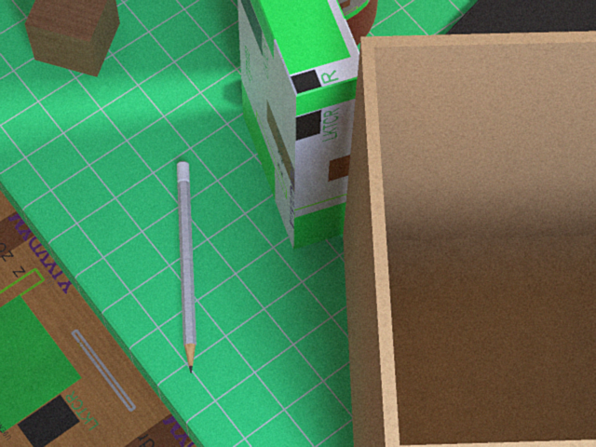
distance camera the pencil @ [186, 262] 876 millimetres
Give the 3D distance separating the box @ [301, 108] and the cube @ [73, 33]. 222 millimetres
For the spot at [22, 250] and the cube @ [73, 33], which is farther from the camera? The spot at [22, 250]
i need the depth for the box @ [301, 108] 735 millimetres
